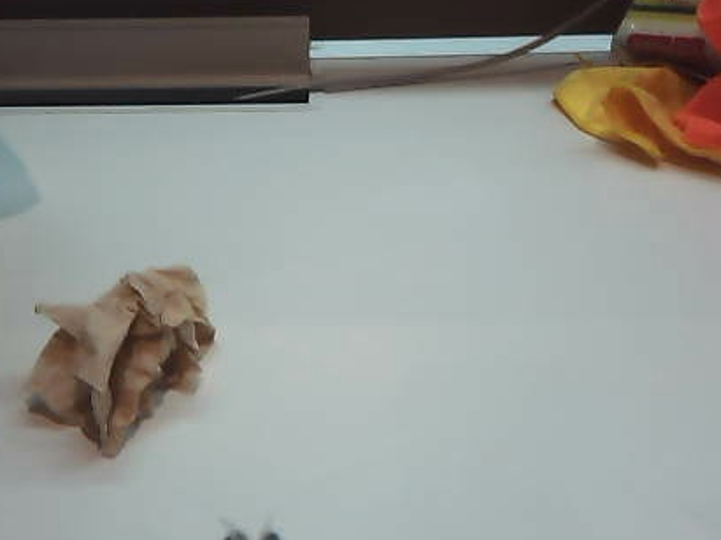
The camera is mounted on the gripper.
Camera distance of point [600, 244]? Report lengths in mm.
476 millimeters.

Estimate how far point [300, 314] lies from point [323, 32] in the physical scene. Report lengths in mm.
456 millimeters.

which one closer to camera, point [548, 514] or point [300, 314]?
Point [548, 514].

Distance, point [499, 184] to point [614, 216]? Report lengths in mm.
79 millimeters.

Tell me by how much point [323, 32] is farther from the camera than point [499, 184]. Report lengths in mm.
239 millimeters.

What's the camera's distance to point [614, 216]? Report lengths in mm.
508 millimeters.

